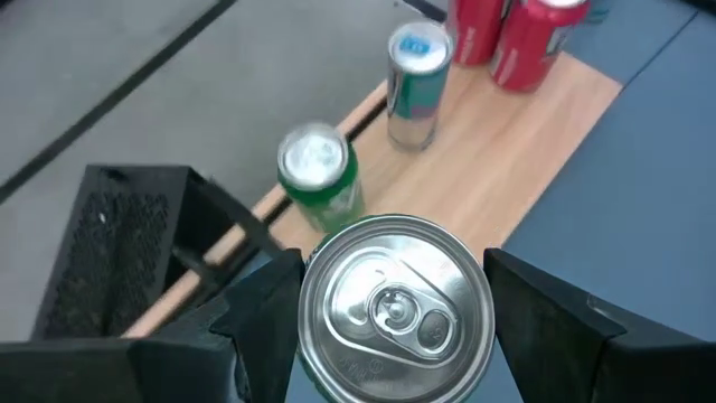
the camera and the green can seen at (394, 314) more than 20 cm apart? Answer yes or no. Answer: No
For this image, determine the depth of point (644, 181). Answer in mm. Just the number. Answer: 438
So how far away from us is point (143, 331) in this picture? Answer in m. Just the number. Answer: 0.370
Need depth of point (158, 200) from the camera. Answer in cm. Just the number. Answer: 71.6
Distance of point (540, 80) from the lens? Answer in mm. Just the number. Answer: 403
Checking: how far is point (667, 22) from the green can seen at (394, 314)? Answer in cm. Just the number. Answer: 67.9
